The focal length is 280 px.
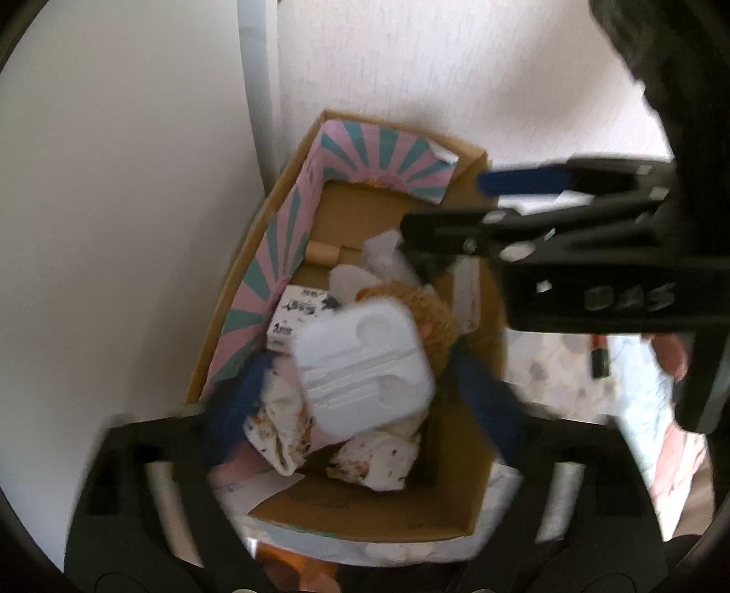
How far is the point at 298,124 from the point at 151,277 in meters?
0.240

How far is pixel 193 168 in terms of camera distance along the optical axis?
0.532 ft

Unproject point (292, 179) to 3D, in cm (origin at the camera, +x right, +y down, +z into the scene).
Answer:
(-6.2, -9.0, 22.8)

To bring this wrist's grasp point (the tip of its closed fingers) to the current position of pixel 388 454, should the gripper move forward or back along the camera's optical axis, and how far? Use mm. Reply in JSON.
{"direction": "forward", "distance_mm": 52}

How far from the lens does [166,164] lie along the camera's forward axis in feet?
0.438

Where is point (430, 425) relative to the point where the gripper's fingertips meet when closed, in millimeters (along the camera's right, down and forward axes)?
(57, 88, 91)

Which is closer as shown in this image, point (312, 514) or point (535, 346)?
point (312, 514)

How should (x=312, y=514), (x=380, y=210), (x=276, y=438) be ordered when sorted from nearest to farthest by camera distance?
(x=312, y=514)
(x=276, y=438)
(x=380, y=210)

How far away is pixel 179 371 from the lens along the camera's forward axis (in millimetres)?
204

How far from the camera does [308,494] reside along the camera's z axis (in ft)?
0.515

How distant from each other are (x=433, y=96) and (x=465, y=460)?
31.7 centimetres

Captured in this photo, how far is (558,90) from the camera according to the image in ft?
0.575

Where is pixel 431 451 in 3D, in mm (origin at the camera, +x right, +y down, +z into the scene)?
(56, 142, 206)

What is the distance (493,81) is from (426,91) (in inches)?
2.73

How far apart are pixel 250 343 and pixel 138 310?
0.306ft

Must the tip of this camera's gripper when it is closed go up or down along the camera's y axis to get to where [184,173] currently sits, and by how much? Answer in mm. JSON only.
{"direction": "up", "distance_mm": 111}

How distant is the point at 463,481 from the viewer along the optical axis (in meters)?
0.144

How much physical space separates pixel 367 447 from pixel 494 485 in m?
0.160

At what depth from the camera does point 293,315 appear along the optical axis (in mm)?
229

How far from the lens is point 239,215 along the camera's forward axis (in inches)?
10.06

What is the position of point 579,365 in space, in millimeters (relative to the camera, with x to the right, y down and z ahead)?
(279, 106, 281)

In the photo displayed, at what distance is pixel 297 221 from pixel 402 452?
0.218 metres

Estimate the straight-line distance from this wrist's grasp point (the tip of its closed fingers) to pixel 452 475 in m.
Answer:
0.122

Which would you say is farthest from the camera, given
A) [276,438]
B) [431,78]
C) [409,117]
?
[409,117]

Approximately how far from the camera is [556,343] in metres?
0.292

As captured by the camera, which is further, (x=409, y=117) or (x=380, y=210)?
(x=380, y=210)

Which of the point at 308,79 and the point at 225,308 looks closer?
the point at 225,308
